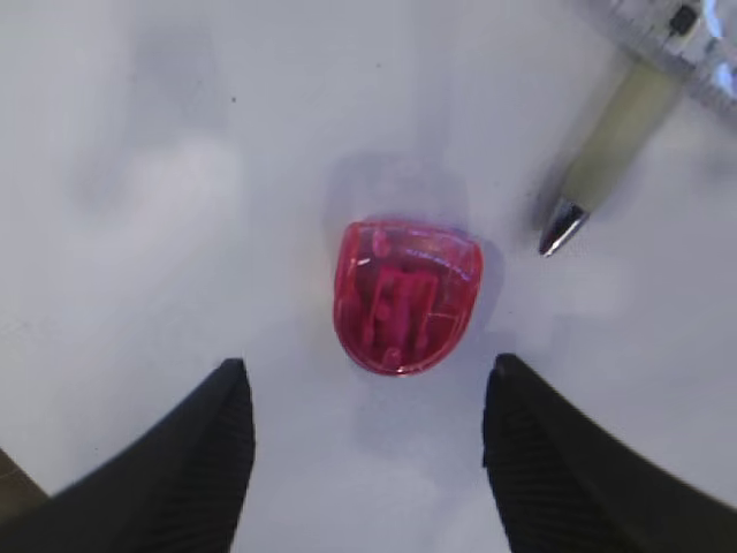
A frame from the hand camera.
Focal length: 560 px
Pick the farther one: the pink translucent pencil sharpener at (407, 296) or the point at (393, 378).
The point at (393, 378).
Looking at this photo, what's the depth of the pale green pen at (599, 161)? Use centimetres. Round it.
Around 14 centimetres.
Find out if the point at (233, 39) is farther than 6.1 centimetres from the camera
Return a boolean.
True
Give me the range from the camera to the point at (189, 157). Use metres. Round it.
Around 0.15 metres.
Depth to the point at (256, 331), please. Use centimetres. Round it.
Around 17 centimetres.
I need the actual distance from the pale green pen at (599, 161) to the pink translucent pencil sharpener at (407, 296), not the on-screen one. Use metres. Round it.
Around 0.06 metres.
